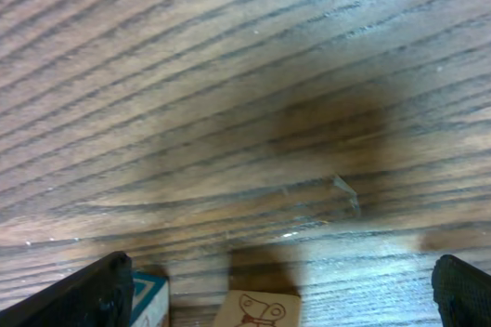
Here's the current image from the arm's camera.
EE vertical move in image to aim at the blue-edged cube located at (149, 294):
down
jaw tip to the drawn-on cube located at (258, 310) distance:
28 mm
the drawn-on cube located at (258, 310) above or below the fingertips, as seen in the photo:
below
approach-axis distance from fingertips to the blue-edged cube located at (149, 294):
8 mm
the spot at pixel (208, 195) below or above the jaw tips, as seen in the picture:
above
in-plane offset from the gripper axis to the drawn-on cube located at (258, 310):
11 mm left and 26 mm down
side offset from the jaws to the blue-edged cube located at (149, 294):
52 mm left
